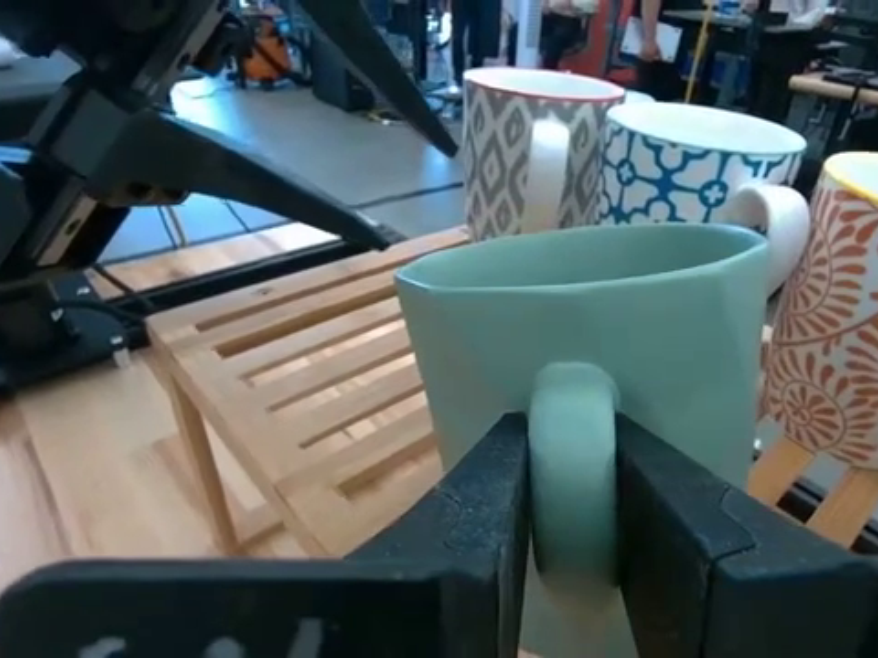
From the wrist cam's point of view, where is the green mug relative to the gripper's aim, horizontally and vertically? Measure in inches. Move 0.1 in to the right and 0.9 in up to align with the green mug.
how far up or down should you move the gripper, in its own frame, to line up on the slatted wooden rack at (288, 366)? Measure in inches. For the arm to point straight at the slatted wooden rack at (288, 366), its up/down shift in gripper coordinates is 2.1 in down.
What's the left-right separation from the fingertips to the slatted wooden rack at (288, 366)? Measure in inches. That's 4.5 in to the left.
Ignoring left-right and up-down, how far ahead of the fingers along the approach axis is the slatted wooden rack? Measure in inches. 6.0 in ahead.
